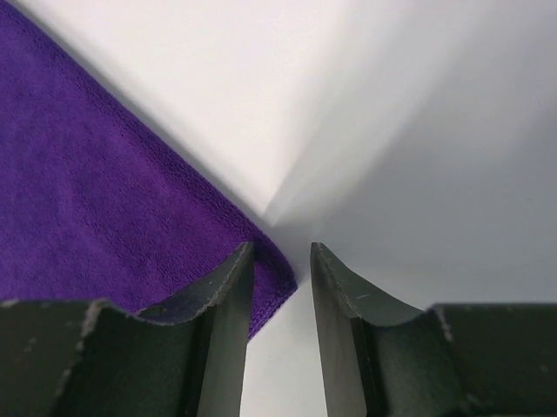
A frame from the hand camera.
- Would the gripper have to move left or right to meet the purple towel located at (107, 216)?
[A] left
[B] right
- [A]
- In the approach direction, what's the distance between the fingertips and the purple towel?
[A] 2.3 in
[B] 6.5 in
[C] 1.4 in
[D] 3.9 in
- [C]
